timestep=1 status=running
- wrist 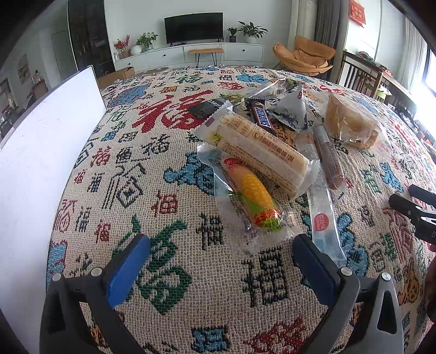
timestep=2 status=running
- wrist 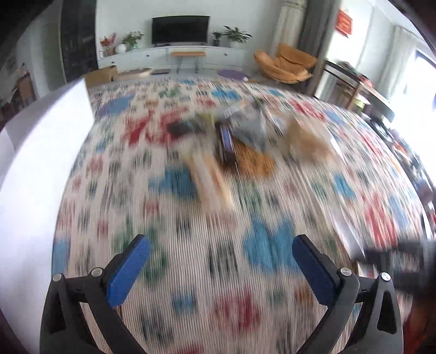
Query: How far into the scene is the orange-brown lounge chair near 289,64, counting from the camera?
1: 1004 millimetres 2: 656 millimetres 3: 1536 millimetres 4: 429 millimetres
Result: 3
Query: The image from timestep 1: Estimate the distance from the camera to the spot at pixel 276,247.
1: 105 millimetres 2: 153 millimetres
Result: 1
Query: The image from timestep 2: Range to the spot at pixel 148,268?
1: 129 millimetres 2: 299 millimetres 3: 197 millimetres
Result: 1
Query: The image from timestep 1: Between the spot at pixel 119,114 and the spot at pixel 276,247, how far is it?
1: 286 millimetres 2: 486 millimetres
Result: 1
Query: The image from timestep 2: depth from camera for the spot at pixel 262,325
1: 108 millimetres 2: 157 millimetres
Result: 1
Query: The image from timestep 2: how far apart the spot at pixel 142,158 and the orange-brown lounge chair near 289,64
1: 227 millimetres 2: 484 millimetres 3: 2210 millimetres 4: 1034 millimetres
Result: 3
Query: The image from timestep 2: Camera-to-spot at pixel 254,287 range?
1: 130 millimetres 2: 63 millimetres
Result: 1
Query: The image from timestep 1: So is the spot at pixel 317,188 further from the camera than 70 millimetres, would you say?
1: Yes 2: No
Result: 1
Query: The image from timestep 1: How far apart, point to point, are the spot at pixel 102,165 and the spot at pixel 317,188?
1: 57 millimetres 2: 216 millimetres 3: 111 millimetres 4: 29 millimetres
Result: 2
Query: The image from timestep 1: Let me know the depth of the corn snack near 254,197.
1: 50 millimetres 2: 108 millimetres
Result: 2
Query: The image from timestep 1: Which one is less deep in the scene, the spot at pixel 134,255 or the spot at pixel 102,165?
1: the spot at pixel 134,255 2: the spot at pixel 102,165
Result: 1
